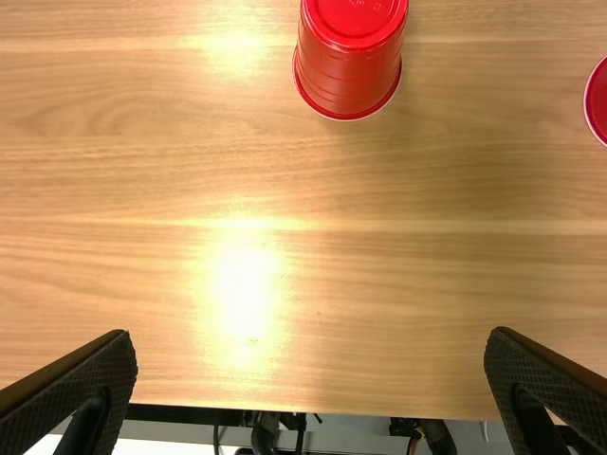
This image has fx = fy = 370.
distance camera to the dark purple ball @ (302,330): not in view
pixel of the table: (427,284)
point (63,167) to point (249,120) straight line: 18 cm
